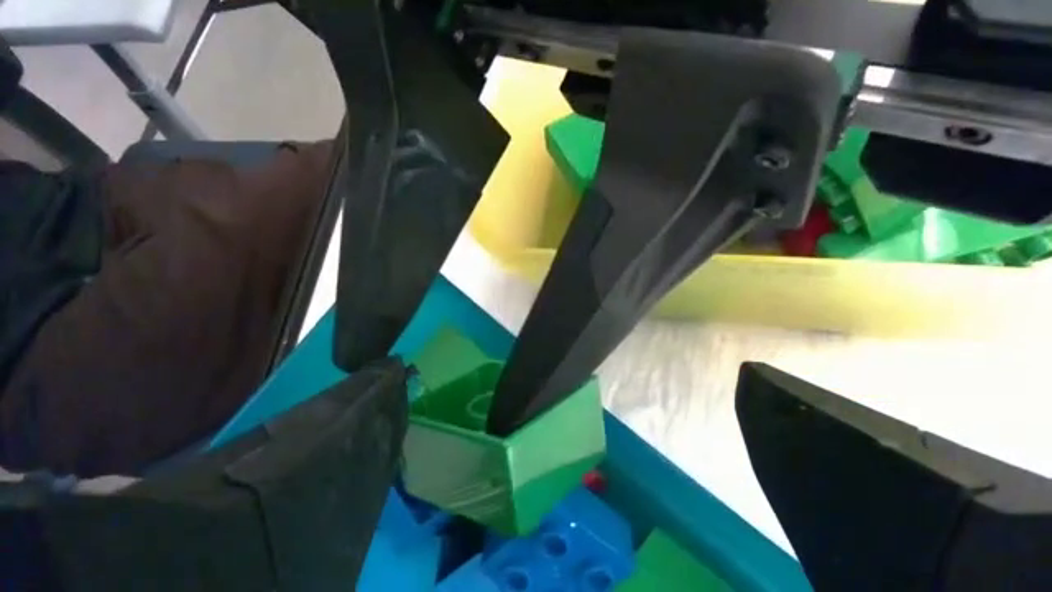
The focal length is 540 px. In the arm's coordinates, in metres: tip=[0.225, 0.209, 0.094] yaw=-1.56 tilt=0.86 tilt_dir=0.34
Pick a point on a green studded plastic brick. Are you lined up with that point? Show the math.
Green studded plastic brick: pixel (556, 449)
Spot straight below the gripper: (576, 389)
Offset right in the picture ≈ -0.010 m
Offset up in the picture ≈ -0.009 m
Picture right, in the arm's axes = (cos(yaw), sin(yaw)) = (cos(-1.56), sin(-1.56)) = (0.011, -1.000)
Picture up, in the arm's axes = (-sin(yaw), cos(yaw)) = (1.000, 0.011)
Move = offset right × picture right + offset up × picture up = -0.010 × (0.011, -1.000) + (-0.009) × (1.000, 0.011) = (-0.009, 0.010) m
New position = tip + move = (0.225, 0.209) + (-0.009, 0.010) = (0.216, 0.219) m
Distance to move = √((-0.009)² + 0.010²) = 0.013 m
Lined up (within 0.02 m)? 0.013 < 0.02, so yes
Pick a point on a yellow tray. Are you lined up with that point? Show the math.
Yellow tray: pixel (827, 295)
Spot straight below the gripper: (576, 389)
Offset right in the picture ≈ 0.064 m
Offset up in the picture ≈ 0.045 m
Picture right, in the arm's axes = (cos(yaw), sin(yaw)) = (cos(-1.56), sin(-1.56)) = (0.011, -1.000)
Picture up, in the arm's axes = (-sin(yaw), cos(yaw)) = (1.000, 0.011)
Move = offset right × picture right + offset up × picture up = 0.064 × (0.011, -1.000) + 0.045 × (1.000, 0.011) = (0.046, -0.064) m
New position = tip + move = (0.225, 0.209) + (0.046, -0.064) = (0.271, 0.145) m
Distance to move = √(0.046² + (-0.064)²) = 0.079 m
Lined up (within 0.02 m)? 0.079 ≥ 0.02, so no
